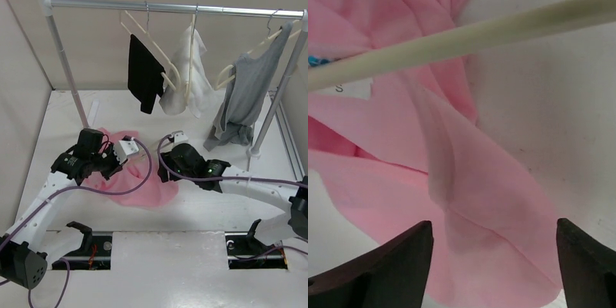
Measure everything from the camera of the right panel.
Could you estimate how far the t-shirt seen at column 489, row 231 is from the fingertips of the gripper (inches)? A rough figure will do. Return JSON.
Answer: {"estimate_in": 4}
